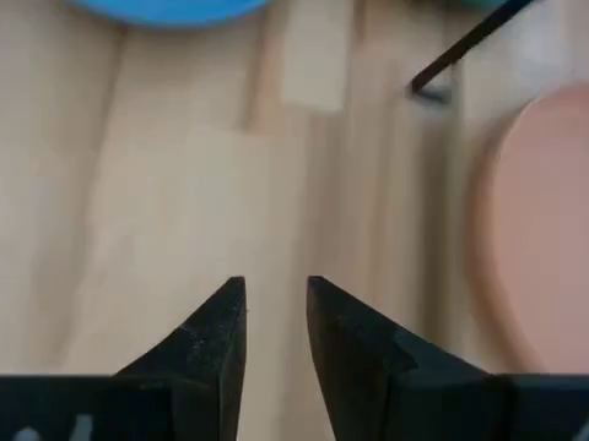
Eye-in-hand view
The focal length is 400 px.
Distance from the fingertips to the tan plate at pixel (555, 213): 0.176 metres.
